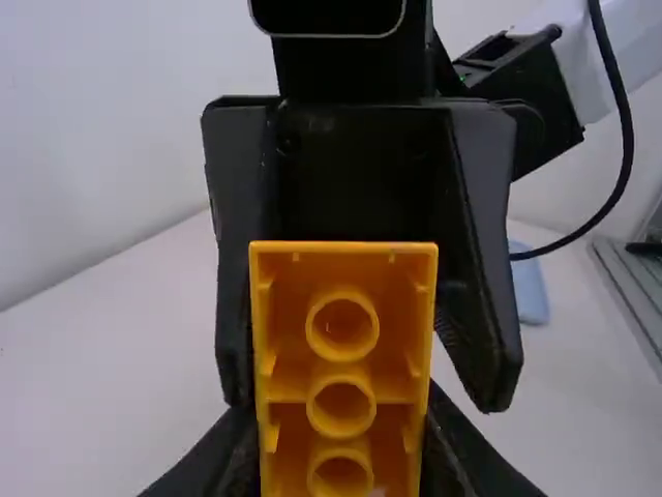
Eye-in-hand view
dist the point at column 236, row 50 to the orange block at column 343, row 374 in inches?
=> 26.6
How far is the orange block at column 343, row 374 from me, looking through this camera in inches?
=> 2.8
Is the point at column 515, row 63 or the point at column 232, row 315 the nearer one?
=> point at column 232, row 315
